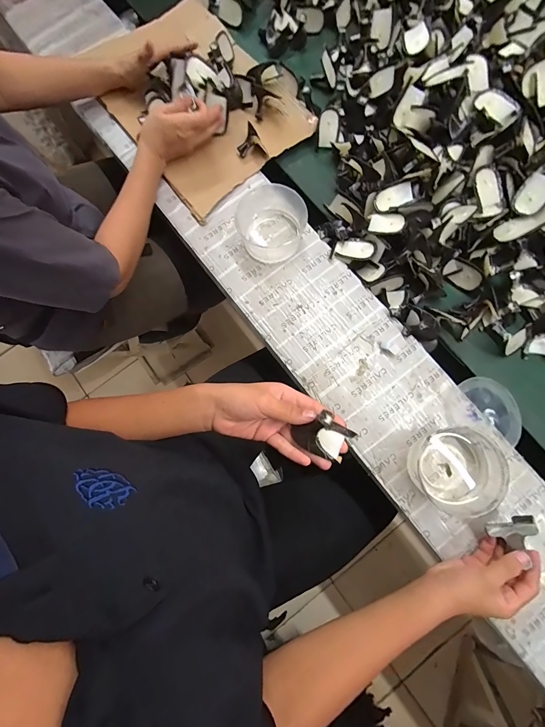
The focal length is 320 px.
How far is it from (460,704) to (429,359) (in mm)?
1416

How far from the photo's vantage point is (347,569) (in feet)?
4.17

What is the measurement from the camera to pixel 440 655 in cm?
116.6

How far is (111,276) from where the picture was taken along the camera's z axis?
0.51 meters

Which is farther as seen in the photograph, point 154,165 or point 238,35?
point 238,35

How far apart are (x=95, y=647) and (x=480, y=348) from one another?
61.1 centimetres

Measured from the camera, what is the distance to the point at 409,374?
20.37 inches

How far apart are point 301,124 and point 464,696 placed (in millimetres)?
1827

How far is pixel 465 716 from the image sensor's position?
3.656ft

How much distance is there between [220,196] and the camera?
0.60 meters

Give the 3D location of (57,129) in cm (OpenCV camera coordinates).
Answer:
(-112.0, -121.7, 164.2)

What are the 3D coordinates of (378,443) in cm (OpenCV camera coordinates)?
(16.8, 12.6, 49.6)

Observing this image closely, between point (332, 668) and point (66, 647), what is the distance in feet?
1.10

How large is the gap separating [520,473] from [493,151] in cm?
50.0

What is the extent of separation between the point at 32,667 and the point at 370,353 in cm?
49.5

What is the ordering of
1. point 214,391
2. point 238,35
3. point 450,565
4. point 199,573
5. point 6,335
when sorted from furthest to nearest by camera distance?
point 238,35 → point 6,335 → point 450,565 → point 214,391 → point 199,573

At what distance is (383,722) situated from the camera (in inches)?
41.76

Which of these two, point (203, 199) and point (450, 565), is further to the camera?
point (203, 199)

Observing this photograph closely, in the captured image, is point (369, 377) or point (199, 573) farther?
point (369, 377)

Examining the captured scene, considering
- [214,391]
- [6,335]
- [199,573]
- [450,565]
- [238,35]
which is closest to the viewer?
[199,573]

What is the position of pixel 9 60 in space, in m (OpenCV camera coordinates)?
(-0.478, -0.549, 0.572)

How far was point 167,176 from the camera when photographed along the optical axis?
0.60m

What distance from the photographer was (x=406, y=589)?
0.42m
